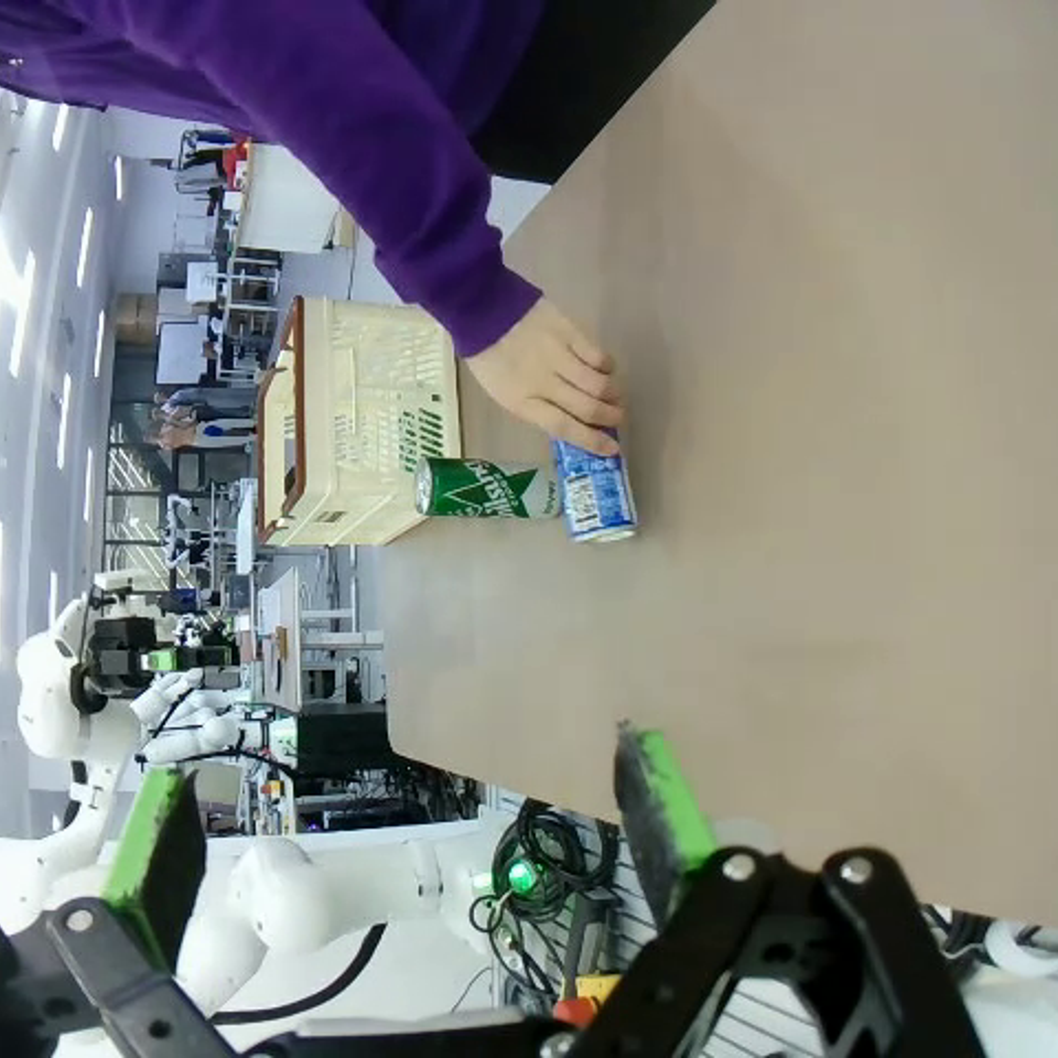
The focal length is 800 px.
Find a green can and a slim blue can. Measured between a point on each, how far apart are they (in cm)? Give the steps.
Green can: at (477, 488), depth ≈ 69.7 cm
Slim blue can: at (598, 492), depth ≈ 58.9 cm
Offset across the image ≈ 8.4 cm
Depth offset = 69.7 - 58.9 = 10.8 cm
Straight-line distance = sqrt(offset across the image^2 + depth offset^2) = sqrt(8.4^2 + 10.8^2) = 13.7 cm
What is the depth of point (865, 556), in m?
0.390
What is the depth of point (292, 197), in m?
3.555
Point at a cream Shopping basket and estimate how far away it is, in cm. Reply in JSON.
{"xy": [353, 422], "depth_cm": 90.7}
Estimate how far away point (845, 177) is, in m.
0.398
